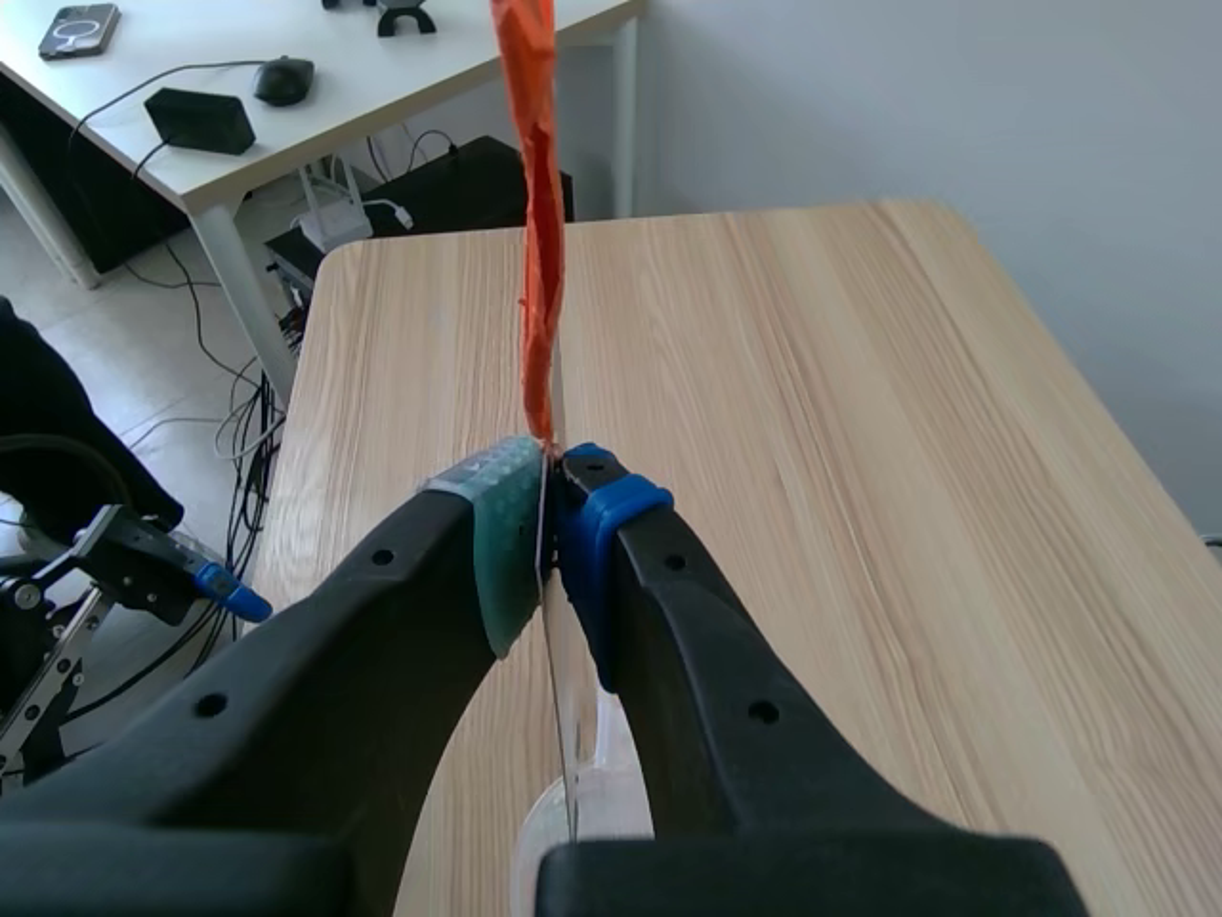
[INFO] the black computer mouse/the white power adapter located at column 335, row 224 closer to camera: The black computer mouse.
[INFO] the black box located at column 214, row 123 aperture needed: 0.057 meters.
